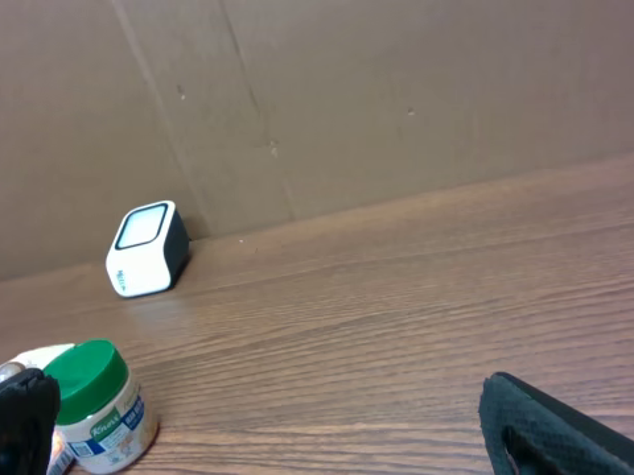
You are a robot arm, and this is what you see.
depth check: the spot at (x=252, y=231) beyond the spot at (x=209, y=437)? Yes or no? yes
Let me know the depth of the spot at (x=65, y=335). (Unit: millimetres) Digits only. 531
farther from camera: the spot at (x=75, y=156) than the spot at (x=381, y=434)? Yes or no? yes
